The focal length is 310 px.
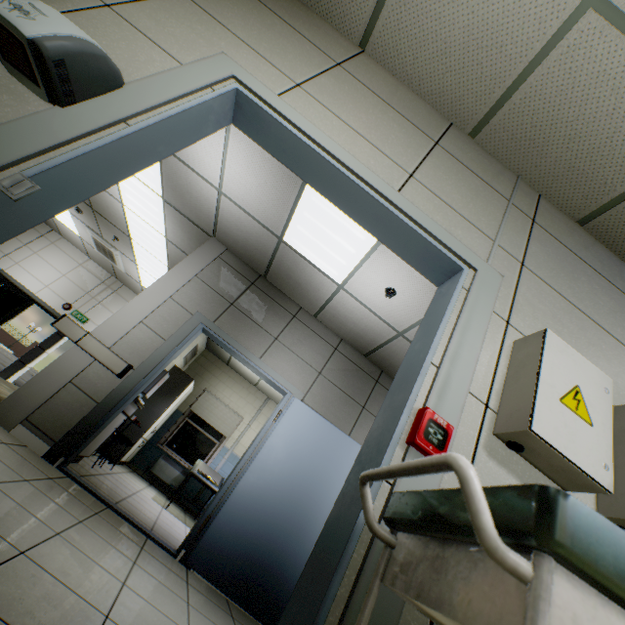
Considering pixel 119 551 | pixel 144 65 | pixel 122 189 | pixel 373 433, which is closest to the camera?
pixel 373 433

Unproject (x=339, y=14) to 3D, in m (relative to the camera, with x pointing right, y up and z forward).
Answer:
(0.19, 2.06, 2.16)

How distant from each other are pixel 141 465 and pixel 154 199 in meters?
6.16

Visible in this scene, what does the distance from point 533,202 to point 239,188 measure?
3.05 m

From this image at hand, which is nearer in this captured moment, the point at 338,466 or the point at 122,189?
the point at 338,466

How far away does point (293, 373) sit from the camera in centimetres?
442

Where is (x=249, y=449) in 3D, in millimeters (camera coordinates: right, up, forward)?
(-769, -1675, 3814)

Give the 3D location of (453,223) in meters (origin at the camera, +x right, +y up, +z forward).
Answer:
(0.78, 0.49, 1.72)

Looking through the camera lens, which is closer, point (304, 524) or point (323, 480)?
point (304, 524)

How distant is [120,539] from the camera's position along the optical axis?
255 cm

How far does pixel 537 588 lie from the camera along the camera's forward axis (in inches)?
15.4

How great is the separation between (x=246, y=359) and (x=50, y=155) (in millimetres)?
3416

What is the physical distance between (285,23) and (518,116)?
5.30 feet

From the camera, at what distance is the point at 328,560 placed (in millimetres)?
906

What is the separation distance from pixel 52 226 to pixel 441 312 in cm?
1110

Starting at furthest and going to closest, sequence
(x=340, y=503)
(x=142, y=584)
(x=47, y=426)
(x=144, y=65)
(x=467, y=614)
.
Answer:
(x=47, y=426), (x=142, y=584), (x=144, y=65), (x=340, y=503), (x=467, y=614)

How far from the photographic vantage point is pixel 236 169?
3.65 metres

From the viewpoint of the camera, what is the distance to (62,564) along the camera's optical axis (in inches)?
63.6

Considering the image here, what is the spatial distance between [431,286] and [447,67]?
188 centimetres

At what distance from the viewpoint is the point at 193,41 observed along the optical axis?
1597 mm

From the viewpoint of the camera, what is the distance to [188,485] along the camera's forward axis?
24.9 feet

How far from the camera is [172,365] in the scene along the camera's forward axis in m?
7.17
